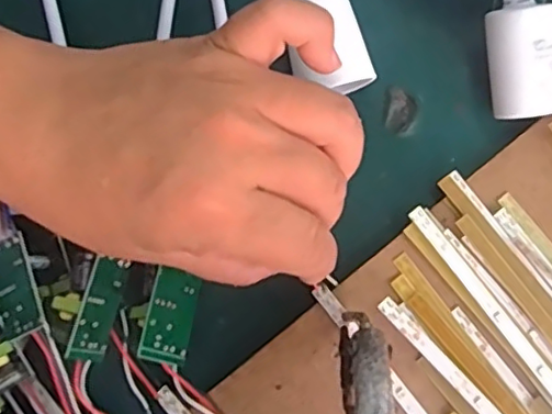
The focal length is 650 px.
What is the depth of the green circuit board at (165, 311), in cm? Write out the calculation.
Edges: (178, 270), (158, 364)
Physical span ~ 3.6 cm
Span in pixels = sqrt((178 - 158)**2 + (364 - 270)**2) = 96 px
Depth = focal length * physical span / span in pixels = 650 * 3.6 / 96 = 24.4 cm
